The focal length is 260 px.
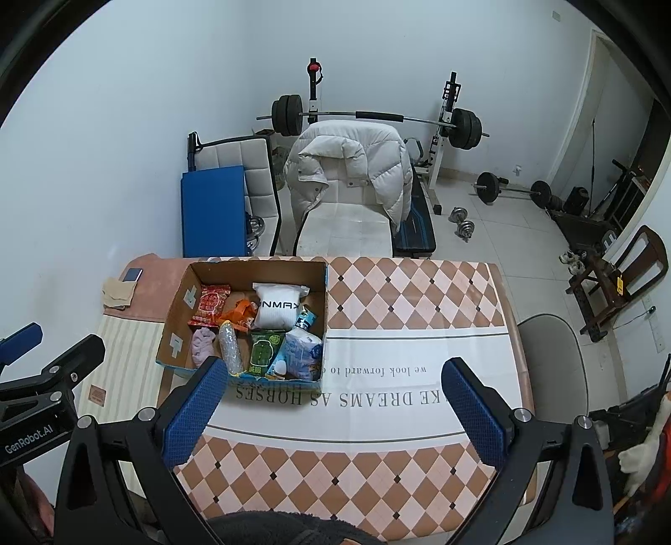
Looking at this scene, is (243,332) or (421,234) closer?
(243,332)

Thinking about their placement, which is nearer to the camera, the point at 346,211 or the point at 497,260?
the point at 346,211

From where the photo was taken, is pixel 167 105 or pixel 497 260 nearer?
pixel 167 105

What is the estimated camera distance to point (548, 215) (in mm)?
1979

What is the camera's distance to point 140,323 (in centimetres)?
56.2

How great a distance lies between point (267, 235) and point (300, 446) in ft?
3.064

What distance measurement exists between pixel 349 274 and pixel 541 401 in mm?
590

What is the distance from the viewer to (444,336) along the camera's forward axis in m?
0.547

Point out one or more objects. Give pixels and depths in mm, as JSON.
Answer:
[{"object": "table", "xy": [411, 294], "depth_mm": 611}, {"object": "open cardboard box", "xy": [181, 300], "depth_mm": 509}]

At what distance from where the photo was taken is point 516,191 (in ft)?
7.076

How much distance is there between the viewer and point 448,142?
6.229 feet

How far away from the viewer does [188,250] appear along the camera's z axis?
39.68 inches

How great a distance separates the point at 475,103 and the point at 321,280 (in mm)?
2169

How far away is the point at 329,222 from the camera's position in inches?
46.71

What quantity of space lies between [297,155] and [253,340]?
0.894 metres

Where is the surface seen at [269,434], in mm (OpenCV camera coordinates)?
(-126, 293, 433)

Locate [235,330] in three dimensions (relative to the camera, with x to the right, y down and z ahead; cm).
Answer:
(-22.4, 10.5, 54.8)

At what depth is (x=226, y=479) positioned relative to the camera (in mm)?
369
